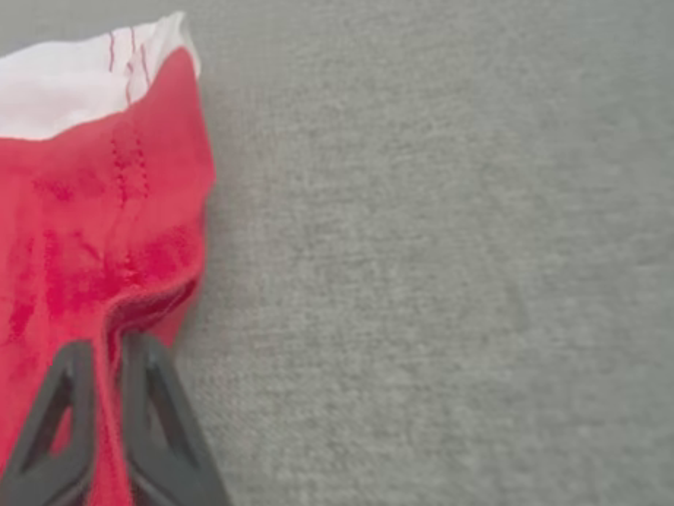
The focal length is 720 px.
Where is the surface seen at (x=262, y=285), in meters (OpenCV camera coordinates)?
(-0.012, 0.005, 0.119)

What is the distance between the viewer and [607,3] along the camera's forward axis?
0.182m

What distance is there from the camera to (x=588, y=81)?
15.9 cm

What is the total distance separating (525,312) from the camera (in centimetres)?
11.6

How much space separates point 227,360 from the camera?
0.109 metres

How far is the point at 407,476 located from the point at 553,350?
28 mm

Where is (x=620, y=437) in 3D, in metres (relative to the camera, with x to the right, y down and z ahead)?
(0.033, 0.023, 0.101)

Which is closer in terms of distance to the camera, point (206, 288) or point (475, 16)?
point (206, 288)

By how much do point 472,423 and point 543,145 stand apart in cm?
6.1

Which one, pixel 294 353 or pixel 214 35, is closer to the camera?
pixel 294 353

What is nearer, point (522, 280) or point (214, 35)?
point (522, 280)

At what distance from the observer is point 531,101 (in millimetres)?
155

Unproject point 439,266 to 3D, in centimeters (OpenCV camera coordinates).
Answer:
(1.5, 0.2, 12.2)

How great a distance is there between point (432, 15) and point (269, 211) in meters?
0.077

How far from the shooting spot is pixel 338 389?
0.344 ft

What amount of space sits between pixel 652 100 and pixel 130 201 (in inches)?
3.76

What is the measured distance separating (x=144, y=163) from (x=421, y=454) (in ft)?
0.221

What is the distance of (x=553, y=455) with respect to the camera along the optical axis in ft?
0.324

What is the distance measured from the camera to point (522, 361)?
0.109m

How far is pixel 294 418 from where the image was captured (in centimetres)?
10.2

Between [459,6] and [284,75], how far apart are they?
0.046m
